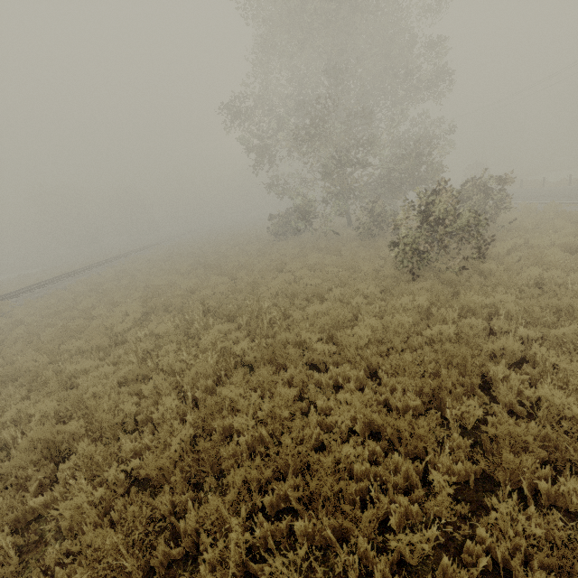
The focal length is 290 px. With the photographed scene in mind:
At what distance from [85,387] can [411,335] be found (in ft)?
26.3

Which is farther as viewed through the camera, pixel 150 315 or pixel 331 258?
pixel 331 258

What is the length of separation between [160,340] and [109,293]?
33.6 feet

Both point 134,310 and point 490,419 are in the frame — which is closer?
point 490,419

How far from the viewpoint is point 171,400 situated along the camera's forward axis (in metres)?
5.51

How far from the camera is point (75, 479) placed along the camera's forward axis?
15.8 ft

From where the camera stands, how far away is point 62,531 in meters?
3.92

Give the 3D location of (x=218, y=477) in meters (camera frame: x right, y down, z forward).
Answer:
(-1.09, 2.89, 4.44)

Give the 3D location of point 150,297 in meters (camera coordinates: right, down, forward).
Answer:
(-6.78, 0.42, 14.12)

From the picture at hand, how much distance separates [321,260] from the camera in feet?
49.3

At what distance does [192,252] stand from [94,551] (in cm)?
2601

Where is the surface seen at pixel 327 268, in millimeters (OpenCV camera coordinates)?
(1691, -895, 12734)

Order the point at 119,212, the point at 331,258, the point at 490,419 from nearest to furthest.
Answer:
the point at 490,419 → the point at 331,258 → the point at 119,212

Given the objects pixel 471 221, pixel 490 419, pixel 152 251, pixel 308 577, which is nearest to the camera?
pixel 308 577

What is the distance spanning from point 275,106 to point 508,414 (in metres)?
26.2

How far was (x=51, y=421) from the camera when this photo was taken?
5938mm

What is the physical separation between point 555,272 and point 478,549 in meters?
8.23

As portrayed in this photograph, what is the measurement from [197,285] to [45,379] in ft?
24.1

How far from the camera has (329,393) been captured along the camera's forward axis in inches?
222

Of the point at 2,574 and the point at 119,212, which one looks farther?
the point at 119,212

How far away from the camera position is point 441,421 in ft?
15.1

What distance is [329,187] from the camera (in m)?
19.8

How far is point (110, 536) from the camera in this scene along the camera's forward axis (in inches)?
136
